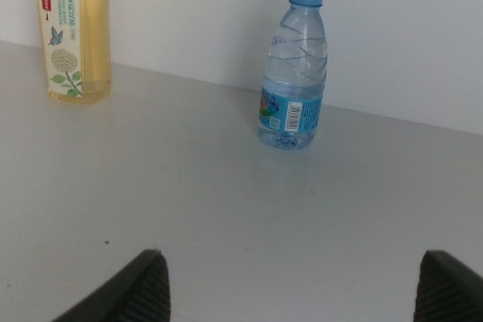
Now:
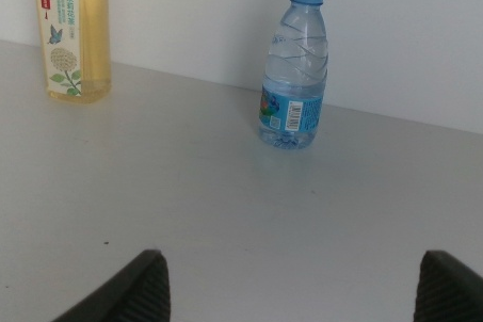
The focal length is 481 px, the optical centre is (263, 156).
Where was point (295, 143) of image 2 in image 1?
[295, 143]
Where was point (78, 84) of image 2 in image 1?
[78, 85]
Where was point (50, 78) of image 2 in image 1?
[51, 79]
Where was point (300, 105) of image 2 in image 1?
[299, 105]
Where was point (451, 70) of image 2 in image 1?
[450, 72]
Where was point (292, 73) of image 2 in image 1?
[292, 74]
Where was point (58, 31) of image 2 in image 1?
[58, 32]
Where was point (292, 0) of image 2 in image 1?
[292, 2]
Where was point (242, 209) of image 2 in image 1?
[242, 209]
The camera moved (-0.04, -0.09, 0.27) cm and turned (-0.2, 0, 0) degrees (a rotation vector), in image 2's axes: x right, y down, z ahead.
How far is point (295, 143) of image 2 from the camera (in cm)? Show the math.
Same point in image 1: (295, 143)
Lens distortion: small
With the camera's turn undone = (295, 143) rotated by (0.2, 0, 0) degrees = (295, 141)
Shift in y = 141 - 143 = -2 px, too small to triangulate
Depth by eye ~ 51.6 cm
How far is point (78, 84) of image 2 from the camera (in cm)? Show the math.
Same point in image 1: (78, 85)
Lens distortion: small
With the camera's turn undone = (78, 85) rotated by (0.2, 0, 0) degrees = (78, 83)
Shift in y = 83 - 84 = -1 px, too small to triangulate
Depth by eye ~ 54.5 cm
